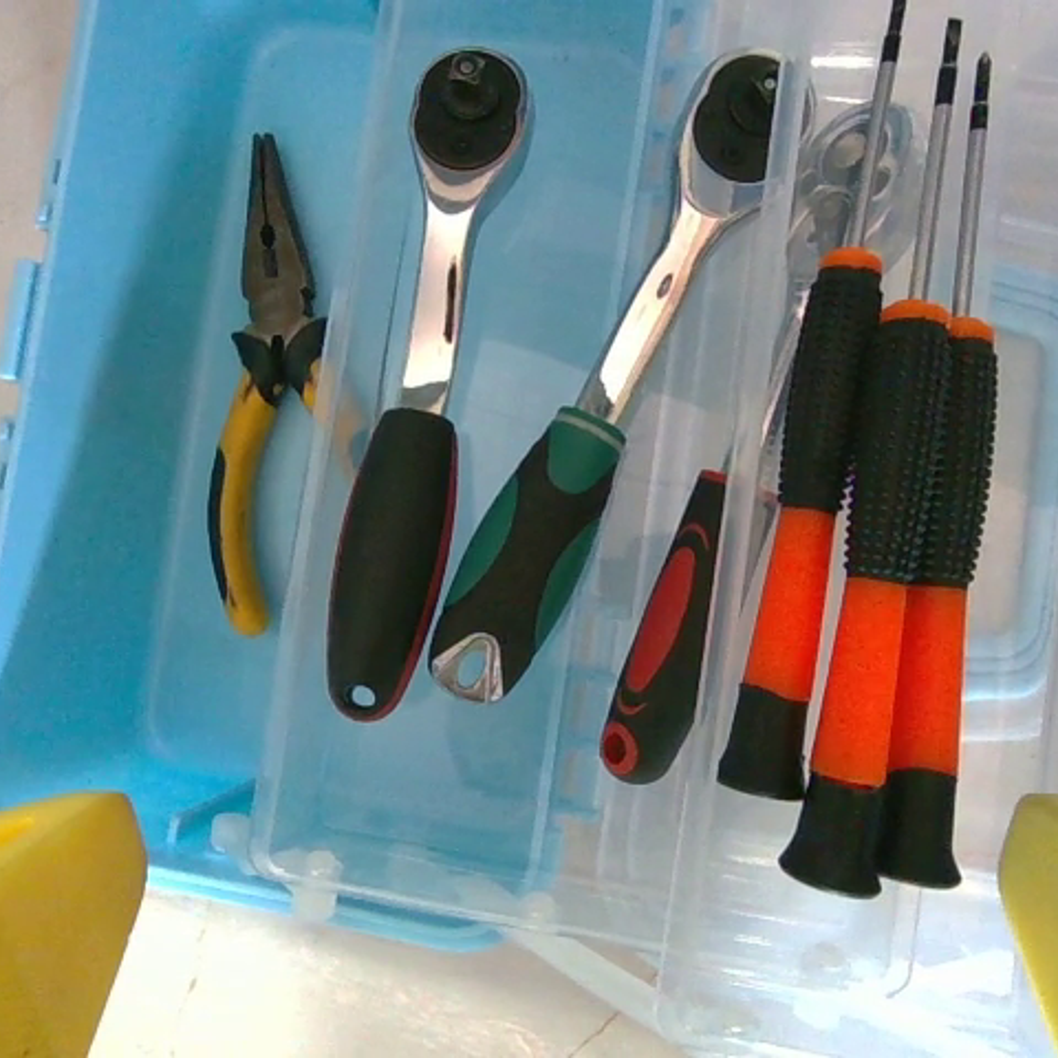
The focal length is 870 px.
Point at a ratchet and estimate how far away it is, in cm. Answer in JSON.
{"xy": [472, 100], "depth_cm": 18.6}
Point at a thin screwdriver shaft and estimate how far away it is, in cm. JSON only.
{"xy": [856, 236], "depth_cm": 16.2}
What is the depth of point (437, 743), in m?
0.194
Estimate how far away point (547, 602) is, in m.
0.178
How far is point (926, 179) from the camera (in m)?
0.156
